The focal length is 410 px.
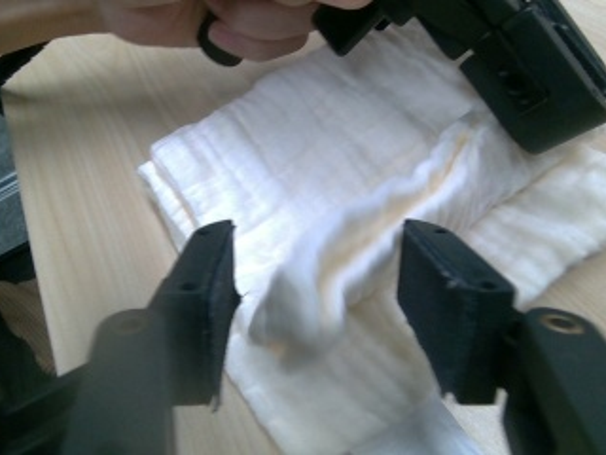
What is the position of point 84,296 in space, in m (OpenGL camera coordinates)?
(-0.089, -0.028, -0.161)

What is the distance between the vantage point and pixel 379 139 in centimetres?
17.3

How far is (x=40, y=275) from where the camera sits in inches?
6.71

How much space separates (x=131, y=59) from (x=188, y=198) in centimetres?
13.5

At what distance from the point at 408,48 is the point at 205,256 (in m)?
0.15

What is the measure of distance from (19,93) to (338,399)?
26.4cm

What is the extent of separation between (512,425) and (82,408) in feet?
0.21

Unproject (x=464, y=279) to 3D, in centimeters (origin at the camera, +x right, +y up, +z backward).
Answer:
(2.8, -0.9, -7.3)

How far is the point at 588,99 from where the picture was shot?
0.11 metres

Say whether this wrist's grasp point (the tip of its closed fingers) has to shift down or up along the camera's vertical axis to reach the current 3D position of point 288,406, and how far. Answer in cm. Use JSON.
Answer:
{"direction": "down", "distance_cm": 4.7}

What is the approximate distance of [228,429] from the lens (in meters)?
0.13

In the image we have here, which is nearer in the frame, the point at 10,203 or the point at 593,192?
the point at 593,192

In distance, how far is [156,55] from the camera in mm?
246

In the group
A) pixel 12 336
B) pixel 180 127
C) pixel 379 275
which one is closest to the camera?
pixel 379 275

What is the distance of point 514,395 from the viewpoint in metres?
0.07

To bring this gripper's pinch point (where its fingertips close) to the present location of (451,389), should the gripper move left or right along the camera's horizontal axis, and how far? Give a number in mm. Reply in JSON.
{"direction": "right", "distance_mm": 24}

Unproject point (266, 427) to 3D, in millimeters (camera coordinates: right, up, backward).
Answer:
(-12, -61, -125)

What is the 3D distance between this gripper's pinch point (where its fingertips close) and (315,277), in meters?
0.01

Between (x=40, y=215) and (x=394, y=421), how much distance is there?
178 mm

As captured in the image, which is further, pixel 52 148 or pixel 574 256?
pixel 52 148

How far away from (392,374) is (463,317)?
6.5 centimetres

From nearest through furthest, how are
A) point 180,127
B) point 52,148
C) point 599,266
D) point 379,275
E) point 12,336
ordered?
point 379,275 < point 599,266 < point 180,127 < point 52,148 < point 12,336

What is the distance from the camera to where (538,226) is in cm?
14.8

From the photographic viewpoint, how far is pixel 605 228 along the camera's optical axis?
14.4 cm

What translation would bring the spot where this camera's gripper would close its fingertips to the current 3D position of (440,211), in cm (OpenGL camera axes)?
(3.7, 1.3, -0.9)

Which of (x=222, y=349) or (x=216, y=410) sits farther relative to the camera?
(x=216, y=410)

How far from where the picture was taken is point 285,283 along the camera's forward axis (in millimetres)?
104
